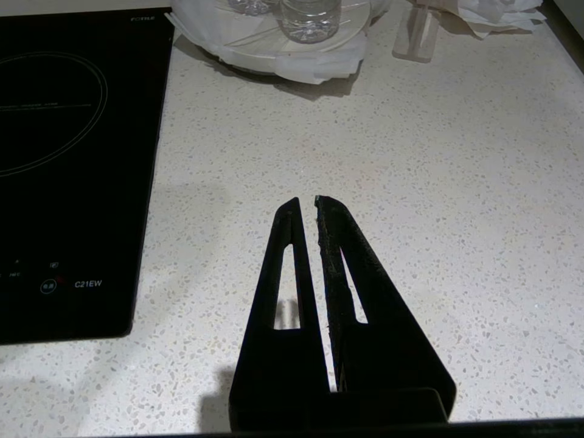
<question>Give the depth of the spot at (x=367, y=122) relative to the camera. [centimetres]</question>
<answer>41.1 cm.</answer>
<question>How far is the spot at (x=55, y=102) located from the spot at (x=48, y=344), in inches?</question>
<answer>10.6 in.</answer>
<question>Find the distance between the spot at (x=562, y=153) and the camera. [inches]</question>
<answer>15.4 in.</answer>
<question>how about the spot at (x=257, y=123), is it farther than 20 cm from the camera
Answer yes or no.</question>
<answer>Yes.</answer>
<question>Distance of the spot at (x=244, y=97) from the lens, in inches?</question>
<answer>17.0 in.</answer>
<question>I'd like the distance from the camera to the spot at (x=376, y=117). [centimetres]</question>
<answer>41.6 cm.</answer>
